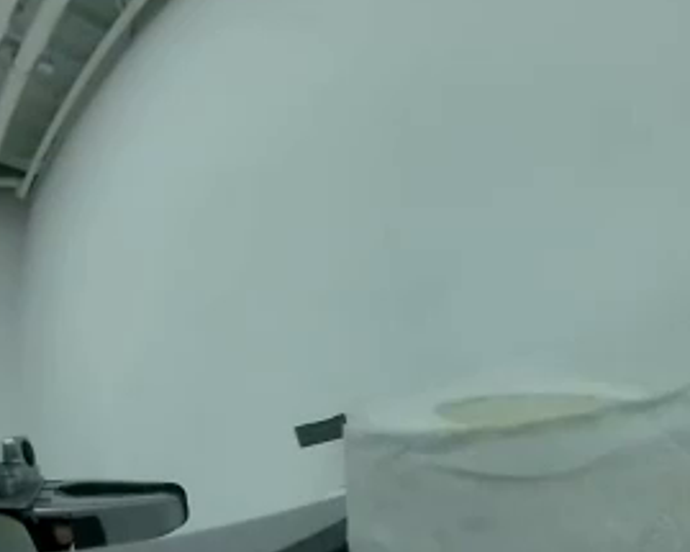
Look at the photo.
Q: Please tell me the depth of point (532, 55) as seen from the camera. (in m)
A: The camera is 0.376 meters from point (532, 55).
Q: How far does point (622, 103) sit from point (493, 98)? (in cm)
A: It comes to 14.6 centimeters.
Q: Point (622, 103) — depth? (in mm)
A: Somewhere near 299 millimeters.
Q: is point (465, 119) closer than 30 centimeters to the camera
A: No.
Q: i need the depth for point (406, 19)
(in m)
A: 0.519 meters from the camera.
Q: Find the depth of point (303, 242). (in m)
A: Maybe 0.550 meters.
